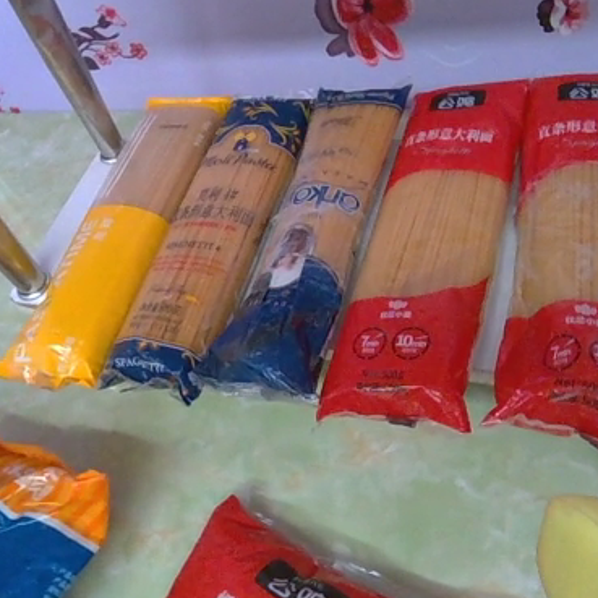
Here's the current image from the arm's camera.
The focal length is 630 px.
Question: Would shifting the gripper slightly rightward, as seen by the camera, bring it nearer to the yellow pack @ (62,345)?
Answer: No.

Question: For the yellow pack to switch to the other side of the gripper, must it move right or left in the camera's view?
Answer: Right.

